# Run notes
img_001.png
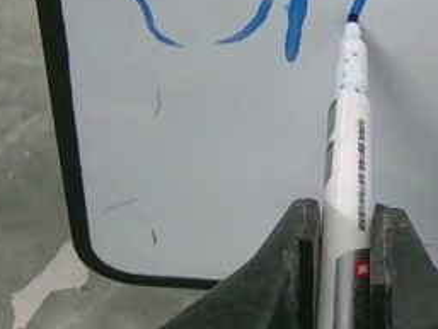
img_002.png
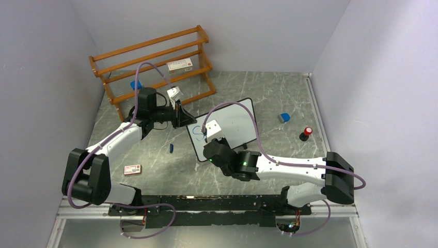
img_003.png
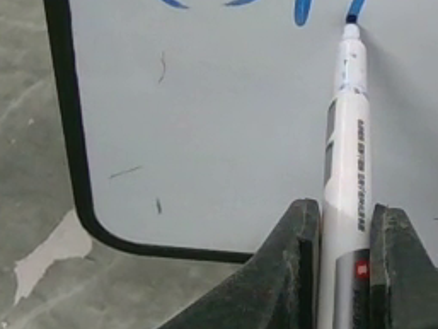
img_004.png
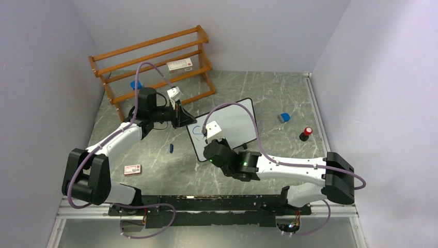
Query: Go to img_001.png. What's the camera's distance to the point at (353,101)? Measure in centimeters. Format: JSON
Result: {"answer_cm": 16.4}
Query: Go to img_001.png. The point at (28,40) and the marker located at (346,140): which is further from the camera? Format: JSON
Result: {"answer": "point at (28,40)"}
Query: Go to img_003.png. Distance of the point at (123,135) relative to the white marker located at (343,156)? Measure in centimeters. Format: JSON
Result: {"answer_cm": 9.6}
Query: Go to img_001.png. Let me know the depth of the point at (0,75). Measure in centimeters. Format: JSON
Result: {"answer_cm": 31.6}
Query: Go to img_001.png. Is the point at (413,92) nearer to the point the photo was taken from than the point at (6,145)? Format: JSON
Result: {"answer": true}
